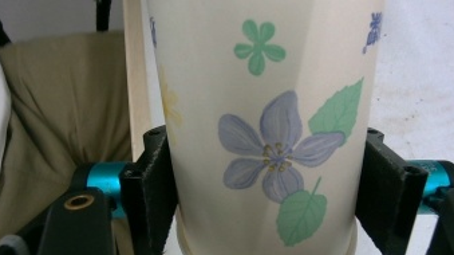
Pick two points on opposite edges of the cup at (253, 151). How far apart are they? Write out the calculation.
Real size ≈ 5.3 cm
Endpoints: (172, 151), (362, 151)
Apparent size = 362 - 172 = 190 px
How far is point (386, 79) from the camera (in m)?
0.248
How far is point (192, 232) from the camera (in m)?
0.091
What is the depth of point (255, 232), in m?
0.079
